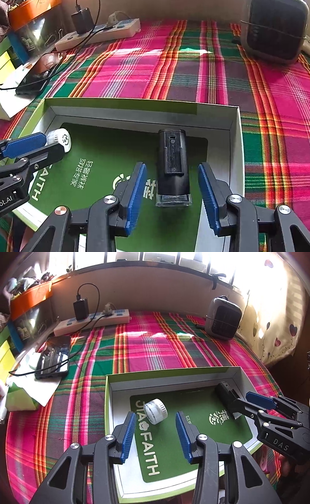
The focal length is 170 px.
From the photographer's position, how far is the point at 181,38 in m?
0.308

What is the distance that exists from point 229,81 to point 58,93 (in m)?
0.272

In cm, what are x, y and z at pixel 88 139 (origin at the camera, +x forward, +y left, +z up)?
(18.0, 7.6, -1.6)

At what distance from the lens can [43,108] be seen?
0.195m

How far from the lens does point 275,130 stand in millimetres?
149

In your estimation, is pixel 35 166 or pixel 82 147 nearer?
pixel 35 166

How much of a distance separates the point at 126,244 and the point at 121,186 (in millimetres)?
63

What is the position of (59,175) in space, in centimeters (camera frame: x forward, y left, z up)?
(15.8, 10.6, -5.3)

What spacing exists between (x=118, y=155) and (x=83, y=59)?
0.855 feet

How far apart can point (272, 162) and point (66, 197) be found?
8.13 inches

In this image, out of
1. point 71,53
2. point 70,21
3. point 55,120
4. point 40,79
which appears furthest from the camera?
point 70,21

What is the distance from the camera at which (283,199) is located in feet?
0.349

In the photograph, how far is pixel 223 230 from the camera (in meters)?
0.062

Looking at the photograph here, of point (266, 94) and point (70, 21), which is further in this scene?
point (70, 21)

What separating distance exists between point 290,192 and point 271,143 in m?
0.056

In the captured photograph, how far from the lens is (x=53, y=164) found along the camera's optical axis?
16.7 cm

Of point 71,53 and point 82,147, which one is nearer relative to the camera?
point 82,147

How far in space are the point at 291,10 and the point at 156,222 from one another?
322 mm

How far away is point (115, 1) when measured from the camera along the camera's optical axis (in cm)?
40.9

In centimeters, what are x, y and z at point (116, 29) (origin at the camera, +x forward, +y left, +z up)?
(33.8, 9.5, 22.3)

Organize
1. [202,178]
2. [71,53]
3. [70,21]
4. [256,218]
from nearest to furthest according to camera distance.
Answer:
1. [256,218]
2. [202,178]
3. [71,53]
4. [70,21]

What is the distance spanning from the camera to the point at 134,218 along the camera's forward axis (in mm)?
78

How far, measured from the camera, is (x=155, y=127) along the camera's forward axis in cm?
17.2
